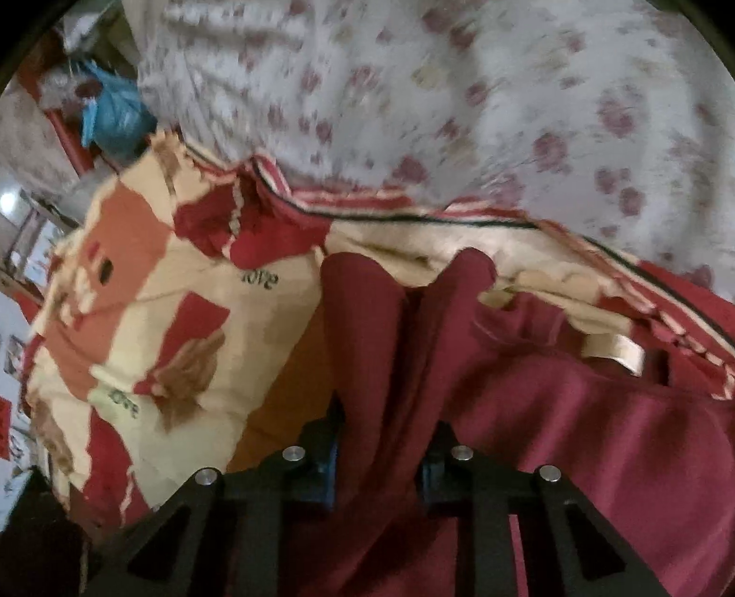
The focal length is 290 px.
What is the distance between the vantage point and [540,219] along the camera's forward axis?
0.177 m

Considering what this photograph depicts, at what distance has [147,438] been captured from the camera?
0.683 feet

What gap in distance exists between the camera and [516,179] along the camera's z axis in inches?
6.96

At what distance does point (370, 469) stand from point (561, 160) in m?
0.210

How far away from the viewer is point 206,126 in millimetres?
314

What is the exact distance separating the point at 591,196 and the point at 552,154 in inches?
1.55

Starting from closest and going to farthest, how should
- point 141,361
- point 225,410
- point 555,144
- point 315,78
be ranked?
point 555,144
point 225,410
point 315,78
point 141,361

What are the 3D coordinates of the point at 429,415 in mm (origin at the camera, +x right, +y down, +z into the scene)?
(20, 38, 88)

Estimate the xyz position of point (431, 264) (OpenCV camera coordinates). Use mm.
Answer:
(49, -26, 218)

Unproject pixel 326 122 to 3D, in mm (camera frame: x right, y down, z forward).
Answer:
(-38, -164, 234)

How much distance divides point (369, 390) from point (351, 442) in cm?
1.9

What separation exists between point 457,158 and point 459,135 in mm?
18

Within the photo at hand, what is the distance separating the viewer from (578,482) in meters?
0.086

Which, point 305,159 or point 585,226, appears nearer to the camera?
point 585,226

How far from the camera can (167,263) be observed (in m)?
0.297

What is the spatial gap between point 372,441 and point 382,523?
0.095 ft

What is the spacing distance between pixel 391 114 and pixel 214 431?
0.285 meters

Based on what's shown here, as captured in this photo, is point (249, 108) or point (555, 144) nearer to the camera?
point (555, 144)

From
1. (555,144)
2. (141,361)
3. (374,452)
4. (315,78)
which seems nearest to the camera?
(374,452)

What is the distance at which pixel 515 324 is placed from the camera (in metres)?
0.152

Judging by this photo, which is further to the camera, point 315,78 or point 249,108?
point 249,108

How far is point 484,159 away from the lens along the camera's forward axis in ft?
0.597

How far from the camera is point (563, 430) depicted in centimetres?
10.4
